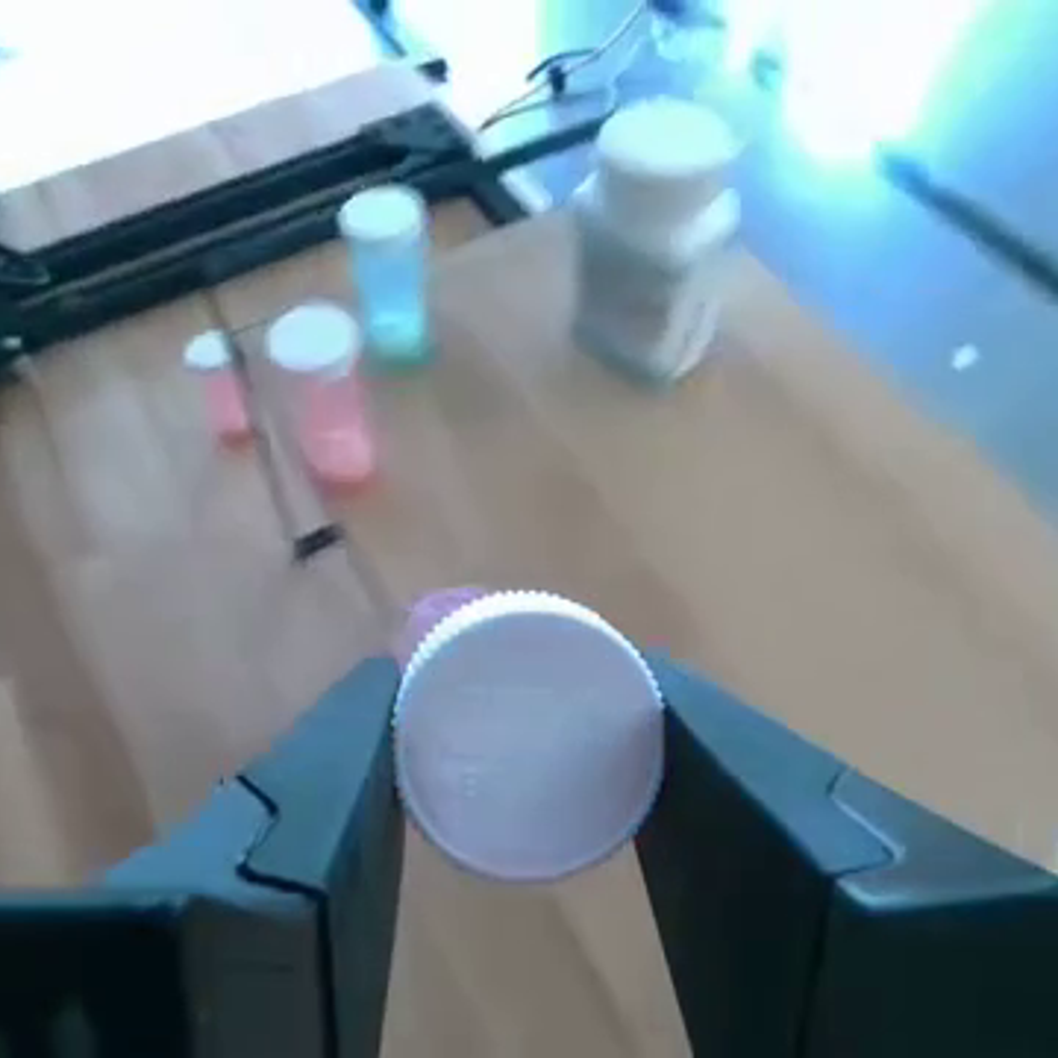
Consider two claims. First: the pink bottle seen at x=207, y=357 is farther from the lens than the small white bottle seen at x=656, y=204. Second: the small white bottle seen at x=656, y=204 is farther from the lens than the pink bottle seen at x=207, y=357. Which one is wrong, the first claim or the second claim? The second claim
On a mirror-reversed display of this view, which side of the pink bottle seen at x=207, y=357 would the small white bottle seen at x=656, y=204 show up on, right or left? Left
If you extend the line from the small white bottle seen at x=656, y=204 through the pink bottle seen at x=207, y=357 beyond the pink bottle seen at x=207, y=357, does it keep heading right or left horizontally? Left
